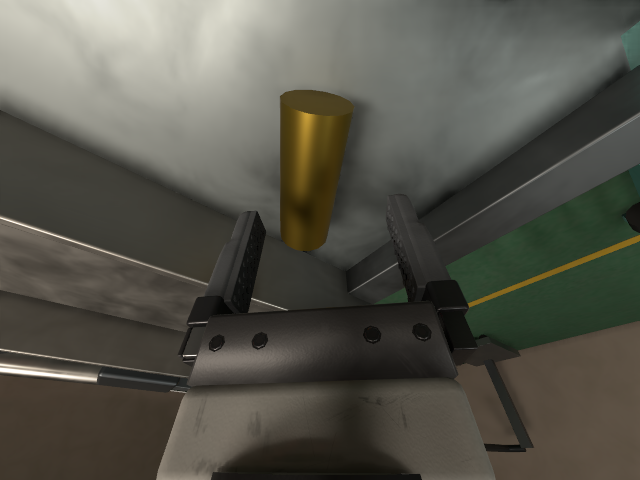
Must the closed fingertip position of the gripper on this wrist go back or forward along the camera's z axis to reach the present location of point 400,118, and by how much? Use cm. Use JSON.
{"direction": "forward", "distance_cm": 2.0}

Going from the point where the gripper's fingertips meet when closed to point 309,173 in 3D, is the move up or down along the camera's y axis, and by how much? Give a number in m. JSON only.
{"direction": "up", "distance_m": 0.024}

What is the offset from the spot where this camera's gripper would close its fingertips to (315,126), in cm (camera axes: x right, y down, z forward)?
(-0.4, -4.2, -1.5)

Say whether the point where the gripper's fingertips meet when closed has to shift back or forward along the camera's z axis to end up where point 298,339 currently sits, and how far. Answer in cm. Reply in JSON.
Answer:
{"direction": "back", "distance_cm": 6.5}

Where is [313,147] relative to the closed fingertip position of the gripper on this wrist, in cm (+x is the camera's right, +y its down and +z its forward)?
(-0.5, -3.4, -0.7)

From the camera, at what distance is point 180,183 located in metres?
0.185

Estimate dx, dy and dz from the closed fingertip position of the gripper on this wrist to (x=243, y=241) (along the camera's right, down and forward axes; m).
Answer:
(-0.038, 0.015, -0.018)

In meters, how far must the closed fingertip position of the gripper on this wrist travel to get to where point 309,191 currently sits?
0.022

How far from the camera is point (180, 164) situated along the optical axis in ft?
0.567

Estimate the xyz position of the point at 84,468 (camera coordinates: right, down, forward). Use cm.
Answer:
(-381.5, 370.1, 378.4)

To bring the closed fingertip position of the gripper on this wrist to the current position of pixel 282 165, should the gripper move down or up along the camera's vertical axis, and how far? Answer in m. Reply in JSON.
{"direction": "up", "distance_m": 0.031}

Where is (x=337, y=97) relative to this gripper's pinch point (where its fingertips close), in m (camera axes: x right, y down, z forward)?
(0.009, -0.067, 0.004)

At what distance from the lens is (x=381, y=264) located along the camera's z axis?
0.226m

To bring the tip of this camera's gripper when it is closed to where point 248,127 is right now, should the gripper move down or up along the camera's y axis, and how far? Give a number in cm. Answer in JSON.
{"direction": "up", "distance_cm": 6.0}

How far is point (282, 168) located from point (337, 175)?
1.34 inches

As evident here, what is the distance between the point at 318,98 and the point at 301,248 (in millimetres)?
101

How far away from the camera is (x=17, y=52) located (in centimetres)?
12.5

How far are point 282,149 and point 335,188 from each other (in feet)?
0.134

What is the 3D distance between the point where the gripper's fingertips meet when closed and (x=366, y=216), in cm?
9.0

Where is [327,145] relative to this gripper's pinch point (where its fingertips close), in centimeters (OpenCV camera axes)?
(0.3, -3.6, -0.7)
